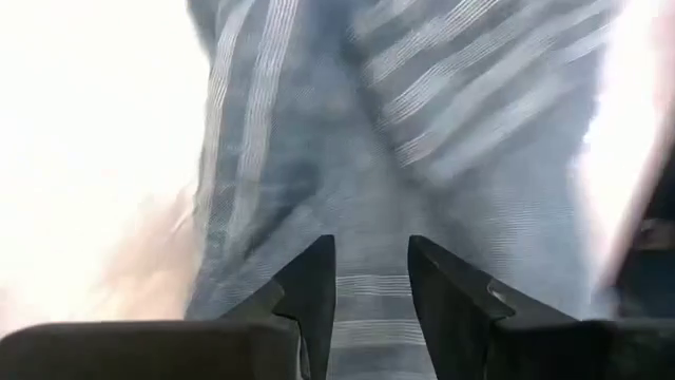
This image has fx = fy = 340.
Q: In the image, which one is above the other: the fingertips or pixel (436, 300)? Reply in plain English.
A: The fingertips appear above pixel (436, 300) in the image.
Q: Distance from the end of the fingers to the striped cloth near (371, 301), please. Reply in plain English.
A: From the fingertips, the distance to the striped cloth near (371, 301) comes to 66 mm.
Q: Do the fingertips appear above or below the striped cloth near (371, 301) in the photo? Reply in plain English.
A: The fingertips appear above the striped cloth near (371, 301) in the photo.
